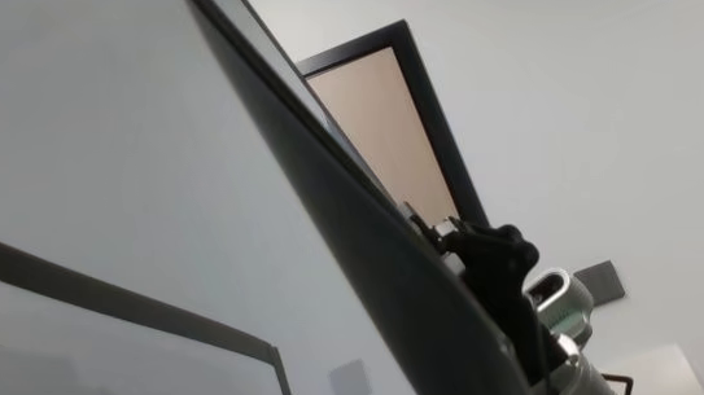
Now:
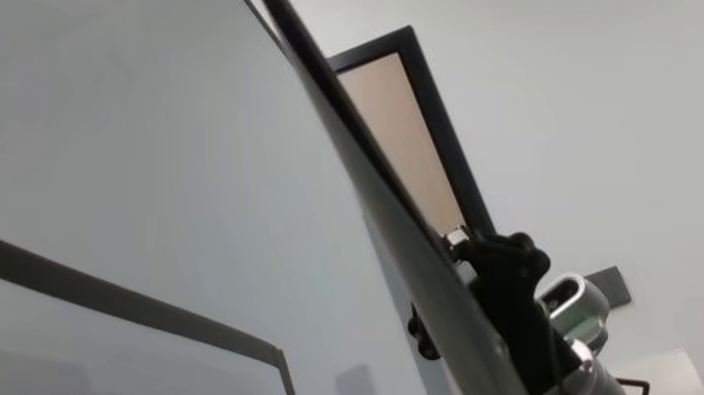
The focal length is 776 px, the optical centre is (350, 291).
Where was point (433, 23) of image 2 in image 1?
[427, 19]
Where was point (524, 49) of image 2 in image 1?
[518, 45]
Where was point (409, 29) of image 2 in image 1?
[403, 23]
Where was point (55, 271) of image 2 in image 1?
[48, 270]
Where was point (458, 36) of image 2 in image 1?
[452, 32]
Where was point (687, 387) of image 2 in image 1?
[679, 382]
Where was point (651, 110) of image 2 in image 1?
[644, 105]
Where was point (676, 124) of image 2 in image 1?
[669, 119]
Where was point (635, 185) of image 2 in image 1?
[629, 180]
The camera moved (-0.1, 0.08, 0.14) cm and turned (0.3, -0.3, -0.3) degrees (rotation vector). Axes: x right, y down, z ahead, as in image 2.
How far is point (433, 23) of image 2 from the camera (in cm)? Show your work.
Same point in image 1: (427, 19)
Lens distortion: small
Corrected for the turn = (427, 19) rotated by (-0.3, 0.3, 0.3) degrees = (432, 24)
Parallax in x = 432 − 433 = -1 px, too small to triangulate
Depth ≈ 193.9 cm
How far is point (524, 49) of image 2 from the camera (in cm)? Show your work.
Same point in image 1: (518, 45)
Lens distortion: small
Corrected for the turn = (518, 45) rotated by (-0.3, 0.3, 0.3) degrees = (523, 50)
Parallax in x = 523 − 524 = -1 px, too small to triangulate
Depth ≈ 187.1 cm
